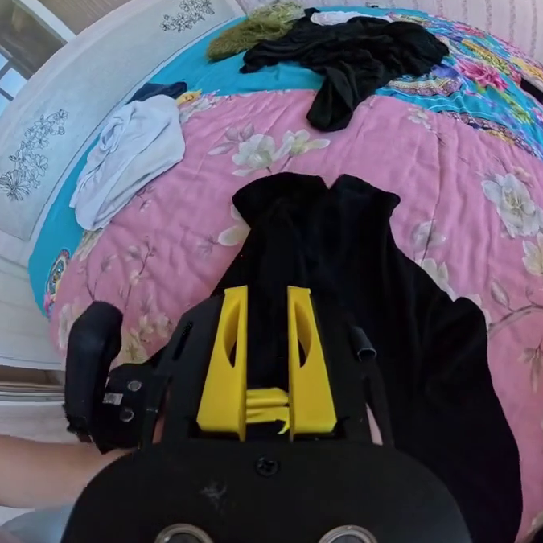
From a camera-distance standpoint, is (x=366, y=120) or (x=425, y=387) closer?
(x=425, y=387)

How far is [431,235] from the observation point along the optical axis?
0.23 metres

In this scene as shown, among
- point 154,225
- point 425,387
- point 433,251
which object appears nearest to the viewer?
point 425,387

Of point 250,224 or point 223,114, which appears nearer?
point 250,224

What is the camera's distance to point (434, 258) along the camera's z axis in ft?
0.73

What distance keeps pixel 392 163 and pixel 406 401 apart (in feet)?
0.98

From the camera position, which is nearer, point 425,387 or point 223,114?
point 425,387

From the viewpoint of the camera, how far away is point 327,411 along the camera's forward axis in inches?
2.31

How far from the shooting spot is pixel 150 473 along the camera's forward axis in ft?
0.12

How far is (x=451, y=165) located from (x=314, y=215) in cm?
22.7

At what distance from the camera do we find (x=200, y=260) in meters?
0.32

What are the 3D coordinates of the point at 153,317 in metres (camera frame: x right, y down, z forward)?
(-0.179, 0.067, 0.310)

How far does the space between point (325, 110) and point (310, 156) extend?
105 millimetres

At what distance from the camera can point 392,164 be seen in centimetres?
27.4

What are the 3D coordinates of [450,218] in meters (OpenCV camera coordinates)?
(0.223, -0.071, 0.228)

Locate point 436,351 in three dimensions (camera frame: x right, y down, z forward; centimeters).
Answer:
(16.6, 7.7, 18.2)

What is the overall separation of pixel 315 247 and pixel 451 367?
195 mm

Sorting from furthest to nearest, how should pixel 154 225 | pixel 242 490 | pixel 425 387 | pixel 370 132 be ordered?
pixel 154 225, pixel 370 132, pixel 425 387, pixel 242 490

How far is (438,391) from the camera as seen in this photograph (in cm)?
17.1

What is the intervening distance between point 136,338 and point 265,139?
0.39 m

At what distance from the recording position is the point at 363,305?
0.734 ft

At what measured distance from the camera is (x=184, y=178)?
15.52 inches

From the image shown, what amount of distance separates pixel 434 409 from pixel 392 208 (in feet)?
0.74
